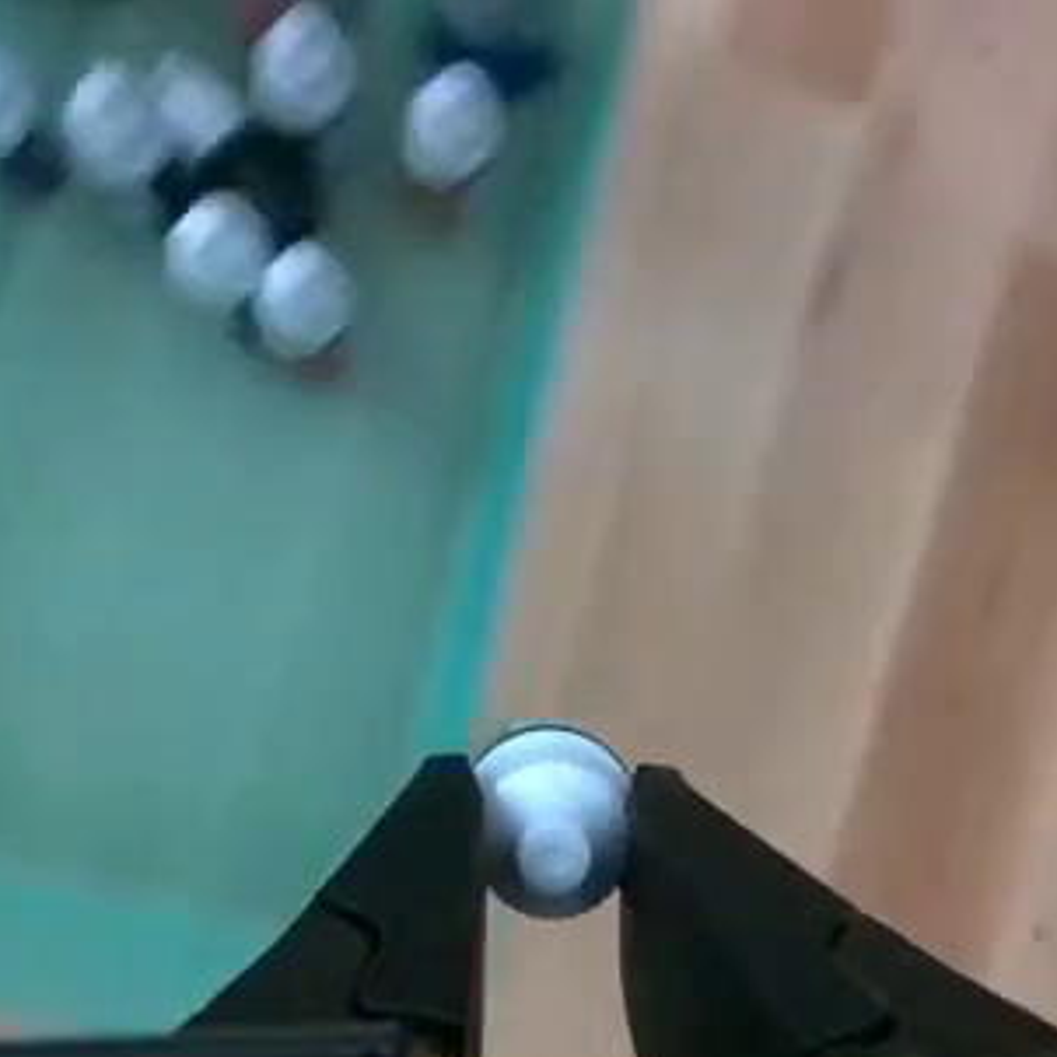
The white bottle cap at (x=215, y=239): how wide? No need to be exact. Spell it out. Two centimetres.
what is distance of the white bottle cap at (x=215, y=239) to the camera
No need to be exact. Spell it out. Twenty-two centimetres.
